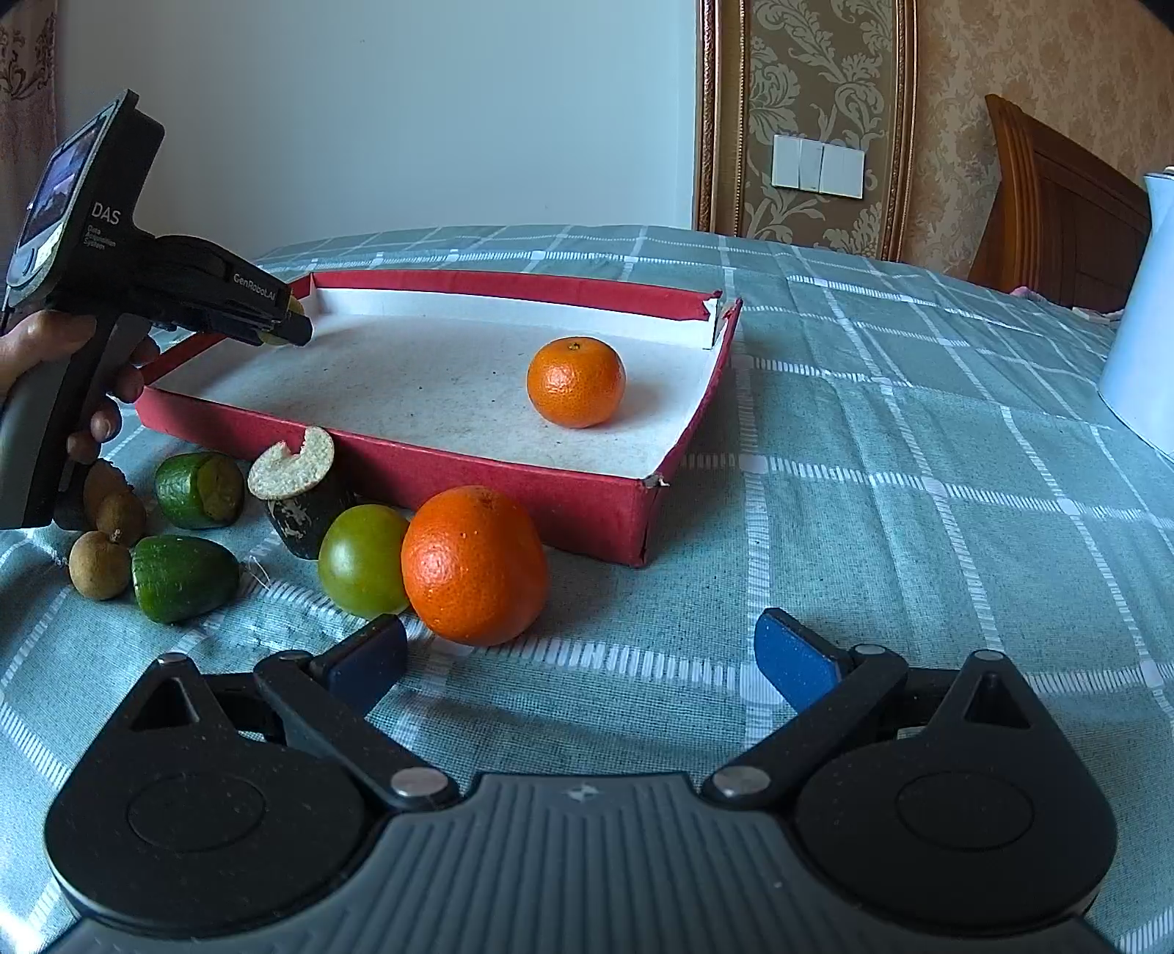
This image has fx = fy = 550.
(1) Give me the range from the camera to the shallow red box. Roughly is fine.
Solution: The range from the camera to the shallow red box is 30 centimetres.
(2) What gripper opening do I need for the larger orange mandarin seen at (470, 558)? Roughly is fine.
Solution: From the image, the width of the larger orange mandarin seen at (470, 558) is estimated at 4 centimetres.
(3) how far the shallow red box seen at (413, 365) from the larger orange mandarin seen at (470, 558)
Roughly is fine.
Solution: A string stretched from the shallow red box seen at (413, 365) to the larger orange mandarin seen at (470, 558) would measure 20 centimetres.
